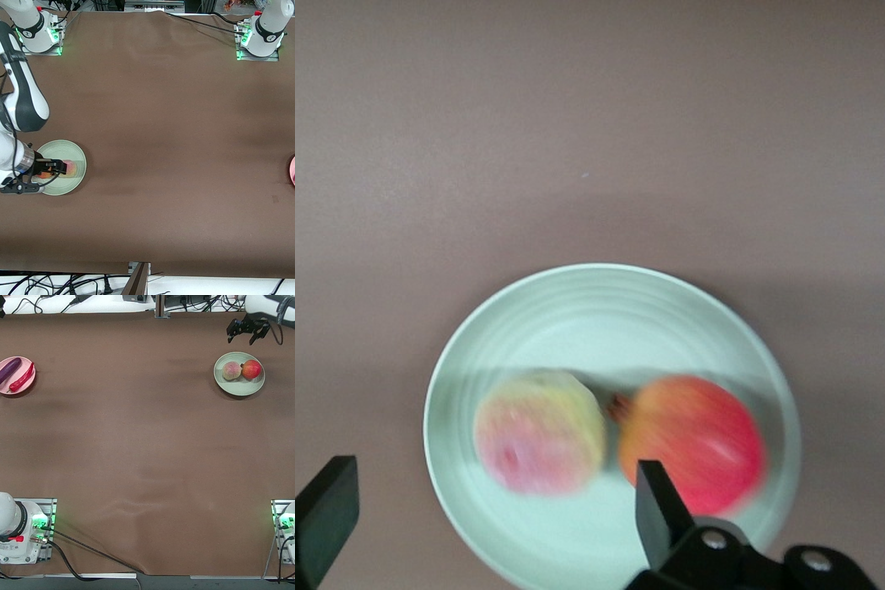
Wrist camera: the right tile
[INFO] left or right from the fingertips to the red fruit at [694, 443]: Right.
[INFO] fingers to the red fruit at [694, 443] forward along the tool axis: 85 millimetres.
